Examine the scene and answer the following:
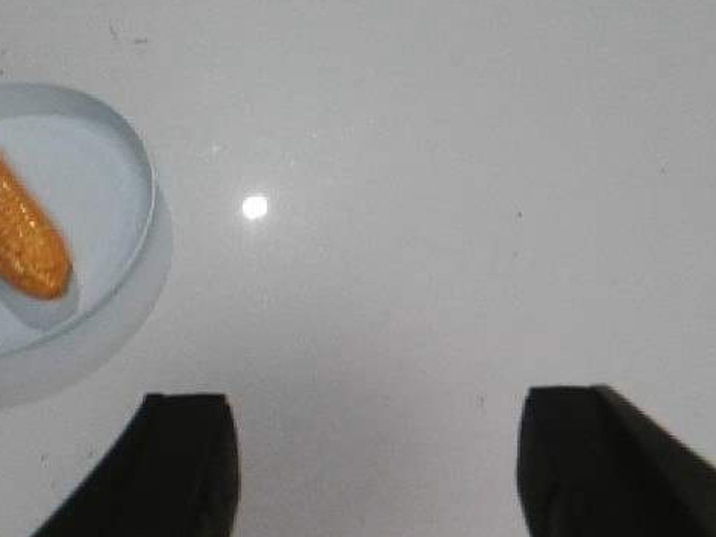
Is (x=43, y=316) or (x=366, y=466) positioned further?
(x=43, y=316)

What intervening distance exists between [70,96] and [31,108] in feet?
0.09

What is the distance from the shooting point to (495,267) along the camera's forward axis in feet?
1.39

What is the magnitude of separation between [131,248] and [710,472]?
0.39 metres

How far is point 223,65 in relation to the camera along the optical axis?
492 millimetres

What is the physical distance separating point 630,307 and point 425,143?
0.506 ft

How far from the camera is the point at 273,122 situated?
471mm

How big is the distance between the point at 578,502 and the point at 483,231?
35.1cm

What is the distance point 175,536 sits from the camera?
8.1 centimetres

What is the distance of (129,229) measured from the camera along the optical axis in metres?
0.44

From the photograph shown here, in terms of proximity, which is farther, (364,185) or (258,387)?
(364,185)

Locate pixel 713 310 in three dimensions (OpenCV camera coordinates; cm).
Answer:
(19.4, 2.3, 41.0)

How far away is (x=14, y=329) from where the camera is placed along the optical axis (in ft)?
1.35

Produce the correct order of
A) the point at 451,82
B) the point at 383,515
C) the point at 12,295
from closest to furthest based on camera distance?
the point at 383,515
the point at 12,295
the point at 451,82

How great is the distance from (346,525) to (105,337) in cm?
16.3

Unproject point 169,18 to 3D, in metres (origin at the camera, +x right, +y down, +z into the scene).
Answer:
(-0.130, -0.172, 0.511)

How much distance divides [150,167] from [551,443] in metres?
0.38

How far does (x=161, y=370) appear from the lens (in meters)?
0.40

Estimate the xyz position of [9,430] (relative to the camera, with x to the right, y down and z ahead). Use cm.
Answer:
(-17.7, 8.2, 38.7)

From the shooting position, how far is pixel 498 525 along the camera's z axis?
1.188 ft

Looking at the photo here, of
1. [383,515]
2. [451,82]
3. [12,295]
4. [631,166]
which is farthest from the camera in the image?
[451,82]

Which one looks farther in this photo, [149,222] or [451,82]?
[451,82]

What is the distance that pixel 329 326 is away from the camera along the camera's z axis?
408mm
